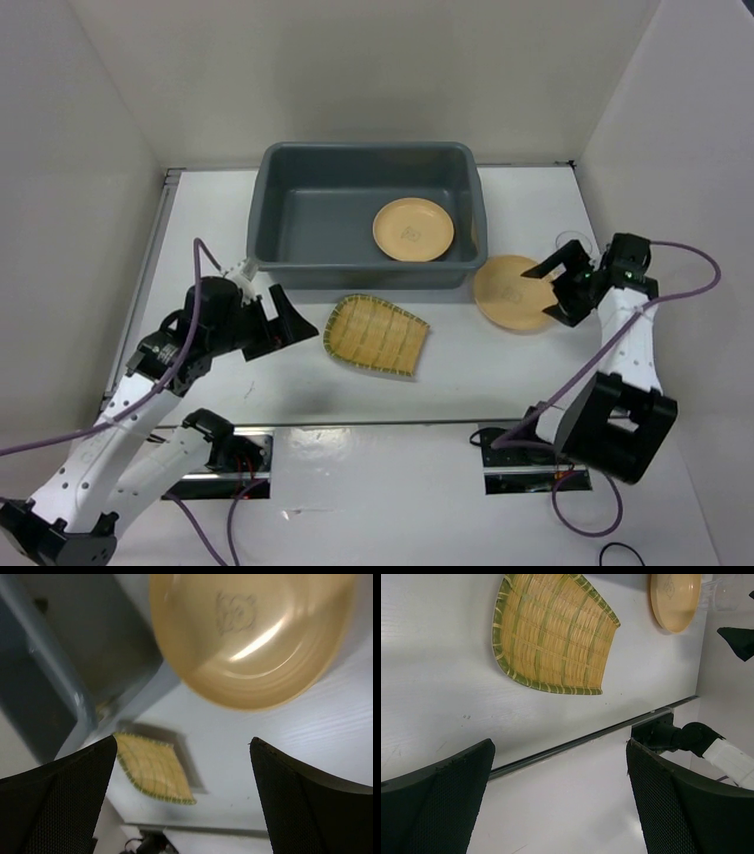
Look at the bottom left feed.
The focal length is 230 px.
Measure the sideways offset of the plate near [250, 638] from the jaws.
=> right: 0.065 m
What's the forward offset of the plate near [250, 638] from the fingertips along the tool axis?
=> about 0.124 m
